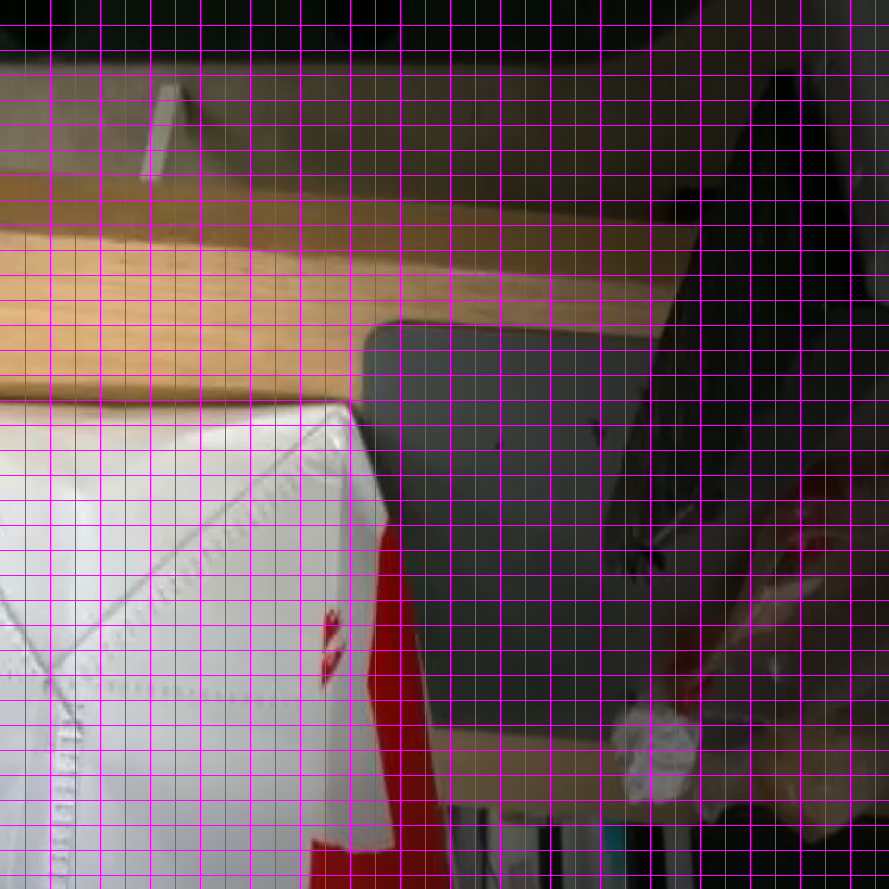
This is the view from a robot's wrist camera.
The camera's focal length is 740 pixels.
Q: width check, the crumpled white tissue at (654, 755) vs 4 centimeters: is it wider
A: yes
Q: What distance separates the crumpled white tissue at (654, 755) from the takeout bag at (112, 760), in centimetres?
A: 40.6
